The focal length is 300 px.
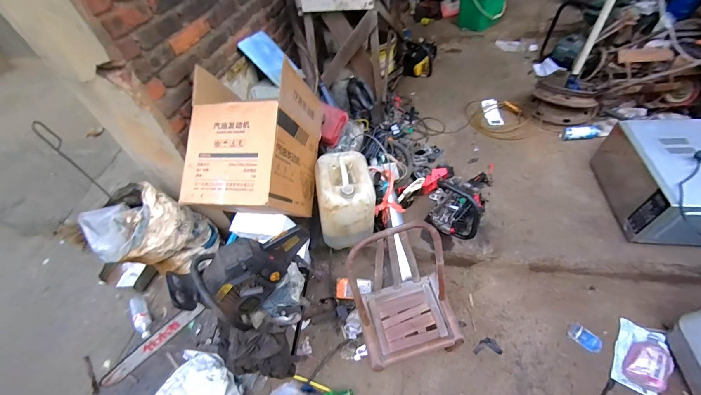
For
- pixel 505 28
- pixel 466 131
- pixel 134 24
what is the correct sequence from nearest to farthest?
pixel 134 24, pixel 466 131, pixel 505 28

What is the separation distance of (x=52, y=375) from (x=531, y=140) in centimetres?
289.3

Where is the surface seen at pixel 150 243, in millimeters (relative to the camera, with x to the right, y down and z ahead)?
(-819, 190, 1222)

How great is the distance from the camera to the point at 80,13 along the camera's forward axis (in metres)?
0.778

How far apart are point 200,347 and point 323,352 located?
50.8cm

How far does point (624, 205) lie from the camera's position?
1.380m

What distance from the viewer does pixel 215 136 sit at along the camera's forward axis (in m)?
1.012

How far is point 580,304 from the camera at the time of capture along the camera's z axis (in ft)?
4.244

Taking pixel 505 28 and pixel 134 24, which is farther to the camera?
pixel 505 28

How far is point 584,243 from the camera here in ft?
4.278

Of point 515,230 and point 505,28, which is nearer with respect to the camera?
point 515,230

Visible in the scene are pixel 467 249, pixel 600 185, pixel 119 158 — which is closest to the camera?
pixel 467 249

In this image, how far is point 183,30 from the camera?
110.1cm

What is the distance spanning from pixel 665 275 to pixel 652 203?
371mm

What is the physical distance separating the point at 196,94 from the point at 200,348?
0.925 meters

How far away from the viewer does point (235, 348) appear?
1017 millimetres

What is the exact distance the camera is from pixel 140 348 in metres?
1.078

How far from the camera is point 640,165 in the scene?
130.2 centimetres

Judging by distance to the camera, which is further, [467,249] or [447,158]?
[447,158]

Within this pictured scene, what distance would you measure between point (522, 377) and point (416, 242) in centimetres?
65.4

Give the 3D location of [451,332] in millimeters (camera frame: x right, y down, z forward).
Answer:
(375, 500, 1107)

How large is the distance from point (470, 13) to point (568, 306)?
2.191 meters

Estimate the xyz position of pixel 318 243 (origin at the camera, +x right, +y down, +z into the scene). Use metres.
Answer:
(-0.160, 0.229, 1.477)
